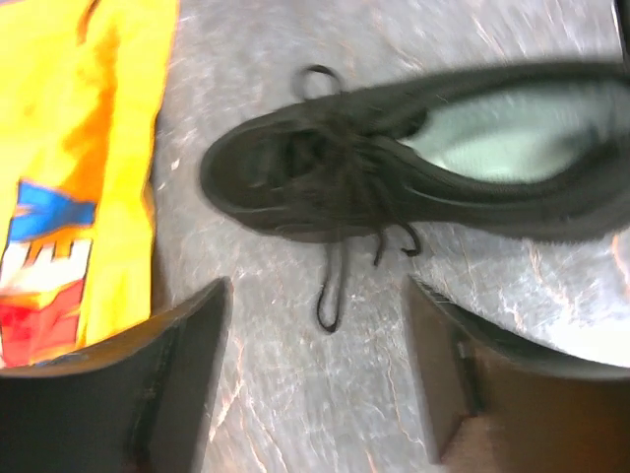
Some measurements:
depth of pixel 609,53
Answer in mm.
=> About 225mm.
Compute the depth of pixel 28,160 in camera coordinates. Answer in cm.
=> About 32.0cm.
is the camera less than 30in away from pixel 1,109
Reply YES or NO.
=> YES.
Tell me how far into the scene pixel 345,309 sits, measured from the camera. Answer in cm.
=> About 29.0cm.
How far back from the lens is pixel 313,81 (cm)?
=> About 31.0cm.
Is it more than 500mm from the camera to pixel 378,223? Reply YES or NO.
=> NO.
